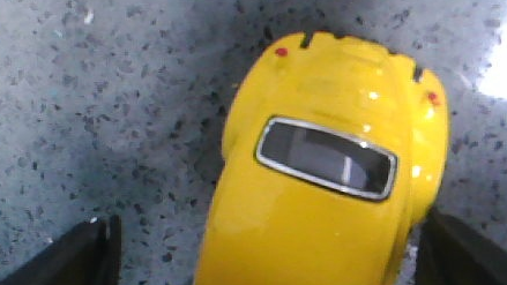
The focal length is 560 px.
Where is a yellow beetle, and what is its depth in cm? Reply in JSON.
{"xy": [311, 244], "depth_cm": 10.3}
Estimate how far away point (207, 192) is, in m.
0.146
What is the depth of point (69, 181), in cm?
15.5
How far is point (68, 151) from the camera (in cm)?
15.3
